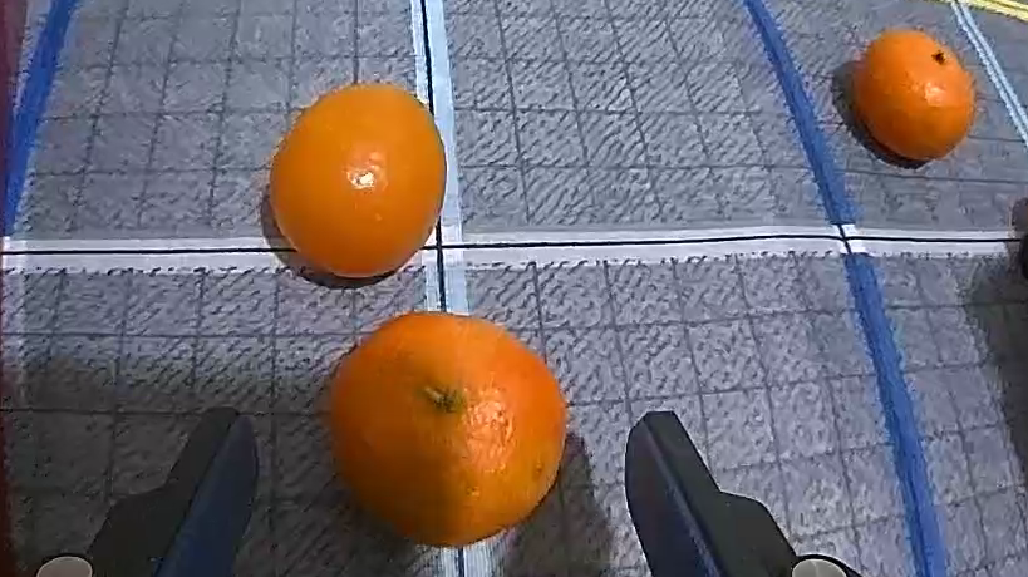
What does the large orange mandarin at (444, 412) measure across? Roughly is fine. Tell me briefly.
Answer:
About 4 cm, judging by the image.
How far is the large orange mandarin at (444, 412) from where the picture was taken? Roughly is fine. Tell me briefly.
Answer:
Close to 12 cm.
